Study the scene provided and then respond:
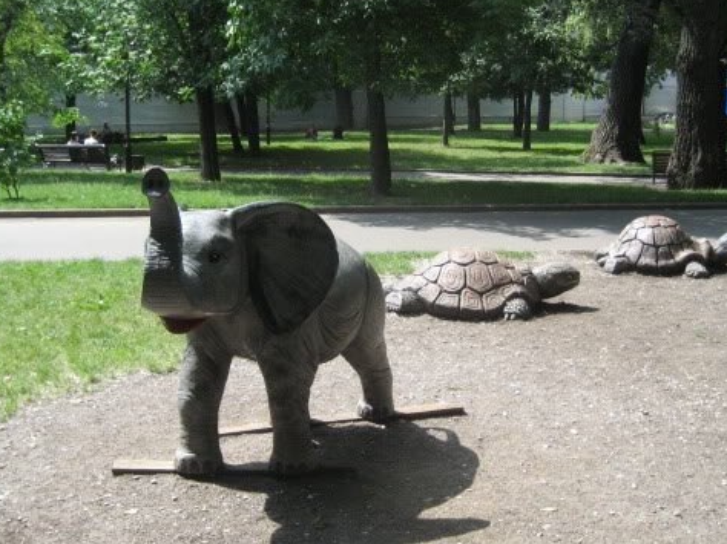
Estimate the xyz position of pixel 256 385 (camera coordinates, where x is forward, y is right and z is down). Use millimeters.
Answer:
(7704, -797, 847)

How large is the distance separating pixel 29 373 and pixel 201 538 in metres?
3.34

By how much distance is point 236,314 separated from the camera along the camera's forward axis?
5251mm

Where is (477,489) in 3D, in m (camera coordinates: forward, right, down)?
(5.56, 0.61, 1.17)

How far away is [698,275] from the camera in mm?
11617

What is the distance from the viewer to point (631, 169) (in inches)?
1118

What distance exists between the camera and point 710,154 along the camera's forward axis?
21.8 metres

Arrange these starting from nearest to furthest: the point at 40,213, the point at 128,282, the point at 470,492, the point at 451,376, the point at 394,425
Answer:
1. the point at 470,492
2. the point at 394,425
3. the point at 451,376
4. the point at 128,282
5. the point at 40,213

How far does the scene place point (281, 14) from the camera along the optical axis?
722 inches

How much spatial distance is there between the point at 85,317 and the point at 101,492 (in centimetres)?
422

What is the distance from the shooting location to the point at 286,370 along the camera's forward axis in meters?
5.35

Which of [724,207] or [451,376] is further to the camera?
[724,207]

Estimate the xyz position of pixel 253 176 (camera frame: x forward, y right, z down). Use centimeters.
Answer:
(2658, -284, -246)

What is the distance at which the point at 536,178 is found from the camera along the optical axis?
1067 inches

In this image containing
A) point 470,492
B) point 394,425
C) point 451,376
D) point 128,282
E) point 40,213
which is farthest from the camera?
point 40,213

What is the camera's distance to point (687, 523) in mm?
5126

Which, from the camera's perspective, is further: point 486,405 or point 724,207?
point 724,207

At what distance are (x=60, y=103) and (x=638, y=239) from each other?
26.7m

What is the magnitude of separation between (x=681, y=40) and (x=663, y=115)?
44.9 m

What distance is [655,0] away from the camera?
25797mm

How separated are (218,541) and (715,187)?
19094mm

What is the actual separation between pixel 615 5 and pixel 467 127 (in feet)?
101

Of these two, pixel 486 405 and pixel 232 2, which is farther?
pixel 232 2
